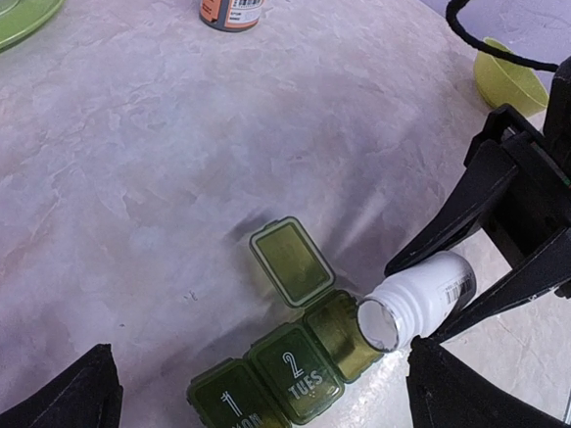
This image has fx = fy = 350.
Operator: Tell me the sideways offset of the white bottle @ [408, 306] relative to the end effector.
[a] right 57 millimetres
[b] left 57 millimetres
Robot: [a]
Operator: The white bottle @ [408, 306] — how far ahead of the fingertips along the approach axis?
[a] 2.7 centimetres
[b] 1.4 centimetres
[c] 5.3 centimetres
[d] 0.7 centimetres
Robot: [a]
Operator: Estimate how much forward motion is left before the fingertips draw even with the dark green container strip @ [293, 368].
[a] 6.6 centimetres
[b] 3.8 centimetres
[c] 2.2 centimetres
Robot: [c]
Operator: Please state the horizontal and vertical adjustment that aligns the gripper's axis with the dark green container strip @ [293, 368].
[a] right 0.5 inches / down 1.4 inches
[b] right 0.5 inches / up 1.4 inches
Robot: [a]
